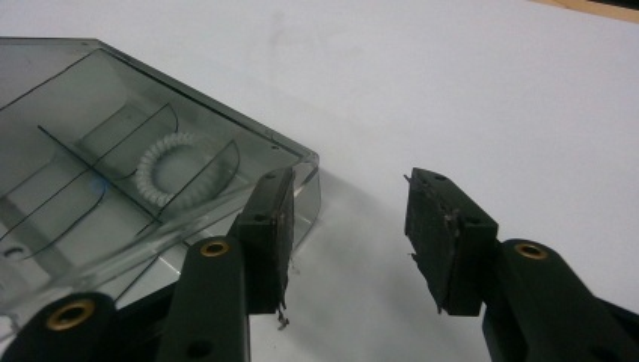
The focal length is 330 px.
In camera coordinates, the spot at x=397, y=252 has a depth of 0.173 m.
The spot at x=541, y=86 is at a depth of 0.233 m.
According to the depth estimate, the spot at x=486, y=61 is 0.252 m from the camera.
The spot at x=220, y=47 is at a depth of 0.285 m.
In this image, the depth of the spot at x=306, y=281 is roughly 0.168 m.
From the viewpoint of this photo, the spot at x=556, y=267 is 0.064 m away.
